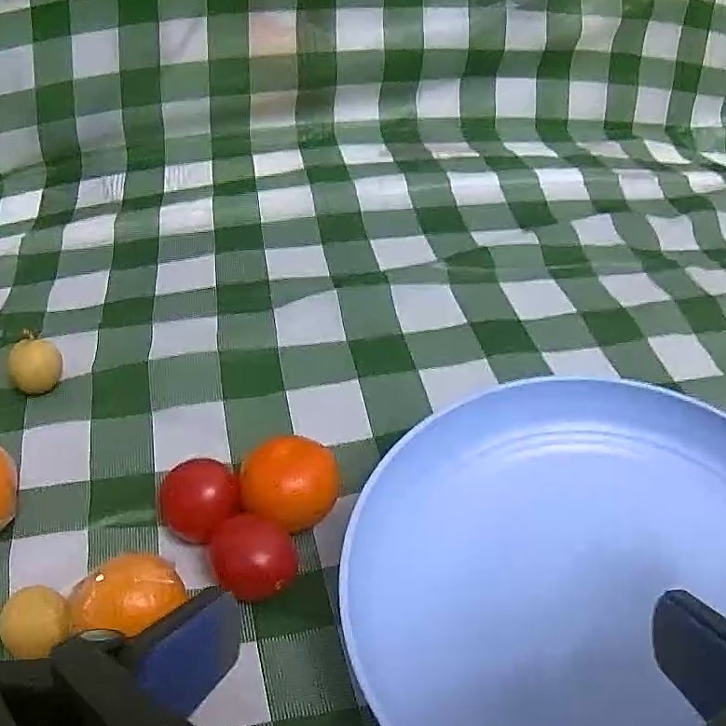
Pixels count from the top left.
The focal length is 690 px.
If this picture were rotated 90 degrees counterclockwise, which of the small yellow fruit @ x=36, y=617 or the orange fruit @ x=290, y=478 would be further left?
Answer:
The orange fruit.
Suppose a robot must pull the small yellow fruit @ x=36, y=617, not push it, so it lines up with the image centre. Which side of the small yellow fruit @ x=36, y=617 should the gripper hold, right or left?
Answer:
Right.
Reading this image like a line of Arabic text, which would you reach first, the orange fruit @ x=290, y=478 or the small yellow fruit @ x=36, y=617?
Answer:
The orange fruit.
